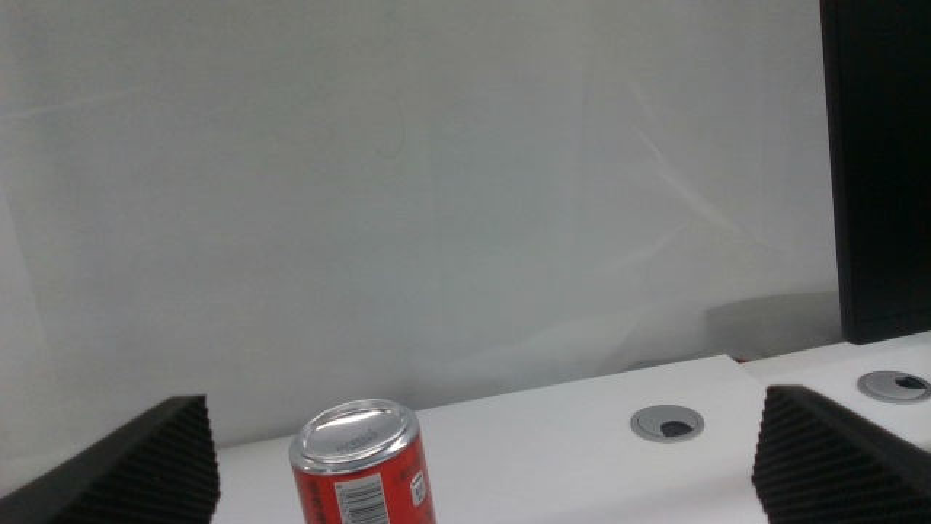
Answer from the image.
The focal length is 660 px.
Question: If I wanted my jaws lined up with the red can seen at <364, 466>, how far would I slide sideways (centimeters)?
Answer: Left: 4.6 cm

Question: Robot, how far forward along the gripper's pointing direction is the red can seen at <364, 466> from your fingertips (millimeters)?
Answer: 119 mm

